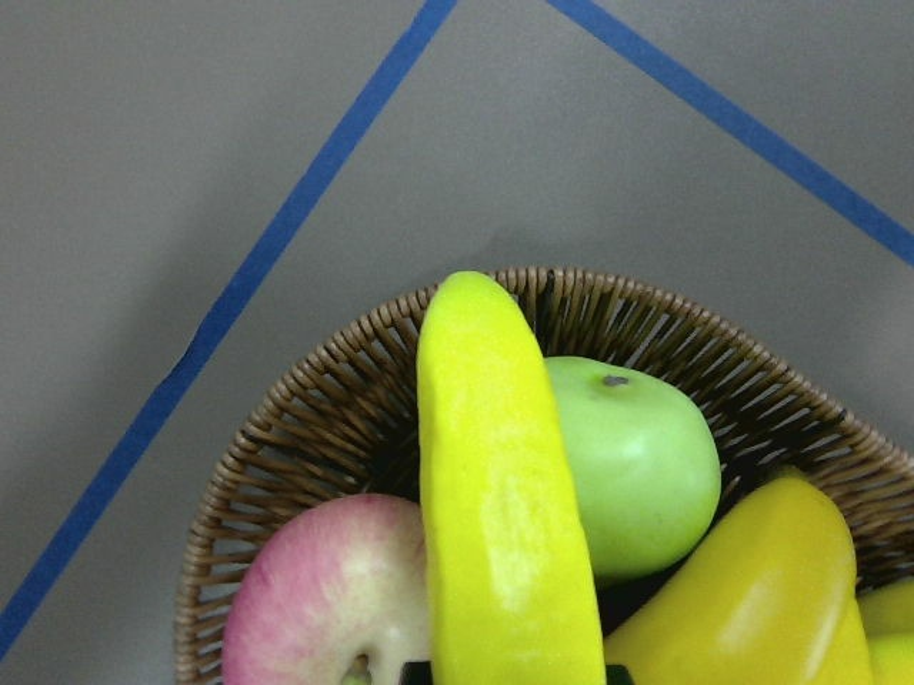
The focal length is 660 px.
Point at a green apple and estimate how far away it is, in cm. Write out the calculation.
Position in the image: (639, 441)
Endpoints: (623, 368), (667, 566)
Size in pixels = √((667 − 623)² + (566 − 368)²) = 203 px
Physical size ≈ 5.7 cm
Depth = focal length × physical size / size in pixels = 660 × 5.7 / 203 = 18.5 cm
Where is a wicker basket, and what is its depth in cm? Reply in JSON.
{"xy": [332, 431], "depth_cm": 22.3}
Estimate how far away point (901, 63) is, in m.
0.248
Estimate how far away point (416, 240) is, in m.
0.247
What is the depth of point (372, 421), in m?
0.227
